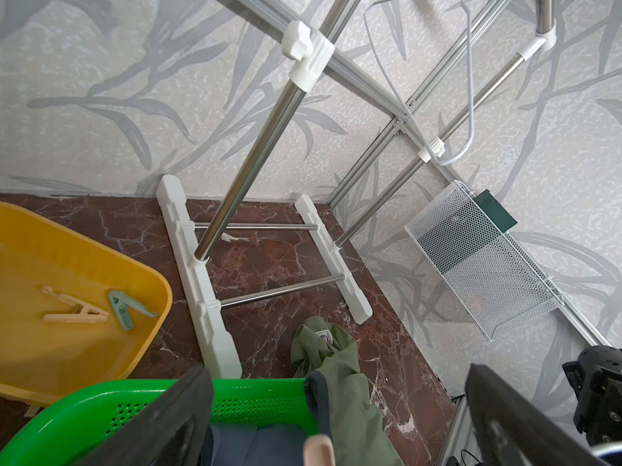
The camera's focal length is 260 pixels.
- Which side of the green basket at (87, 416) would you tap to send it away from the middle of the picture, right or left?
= right
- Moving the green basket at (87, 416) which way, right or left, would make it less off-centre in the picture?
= right
